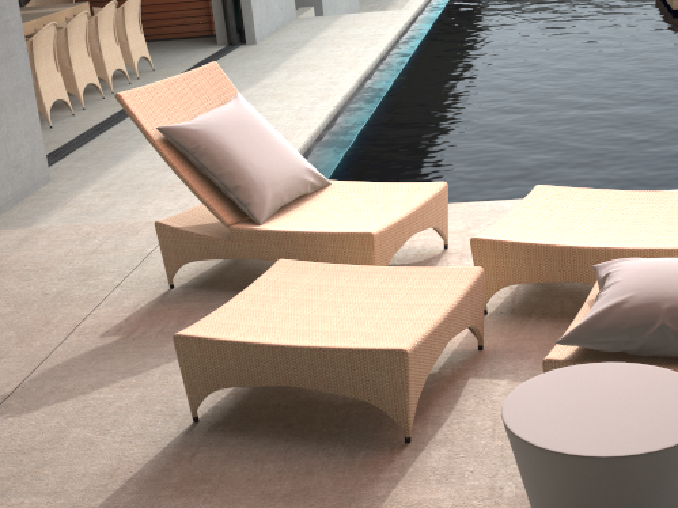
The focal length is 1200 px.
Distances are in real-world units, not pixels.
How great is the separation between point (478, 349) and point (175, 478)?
114 centimetres

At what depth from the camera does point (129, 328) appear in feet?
15.3

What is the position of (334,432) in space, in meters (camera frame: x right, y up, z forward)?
(-0.01, -0.53, 3.61)

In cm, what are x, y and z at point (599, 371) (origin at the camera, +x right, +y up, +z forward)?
(63, -28, 286)

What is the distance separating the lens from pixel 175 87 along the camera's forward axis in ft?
16.9

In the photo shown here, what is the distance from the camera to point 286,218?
16.0ft

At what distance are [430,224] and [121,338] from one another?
1.31m

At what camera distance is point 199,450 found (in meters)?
3.62

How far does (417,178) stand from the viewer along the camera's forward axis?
24.6 feet

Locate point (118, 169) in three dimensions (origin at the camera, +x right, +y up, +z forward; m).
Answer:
(-1.56, 0.61, 8.64)

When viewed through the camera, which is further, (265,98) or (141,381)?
(265,98)

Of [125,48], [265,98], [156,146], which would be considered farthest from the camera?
[125,48]

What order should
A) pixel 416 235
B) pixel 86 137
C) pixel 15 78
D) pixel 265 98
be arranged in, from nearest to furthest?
pixel 416 235
pixel 15 78
pixel 86 137
pixel 265 98

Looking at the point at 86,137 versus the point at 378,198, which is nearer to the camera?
the point at 378,198

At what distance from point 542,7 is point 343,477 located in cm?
1223

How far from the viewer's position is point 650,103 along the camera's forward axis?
28.9 feet

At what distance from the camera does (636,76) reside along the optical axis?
9.85 m

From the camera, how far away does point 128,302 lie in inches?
195

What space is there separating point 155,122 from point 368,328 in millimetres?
1707

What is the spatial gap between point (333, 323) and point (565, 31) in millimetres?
9602

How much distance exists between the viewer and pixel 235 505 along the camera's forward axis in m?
3.28

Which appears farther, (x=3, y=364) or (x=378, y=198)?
(x=378, y=198)

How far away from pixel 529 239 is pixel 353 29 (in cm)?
1069
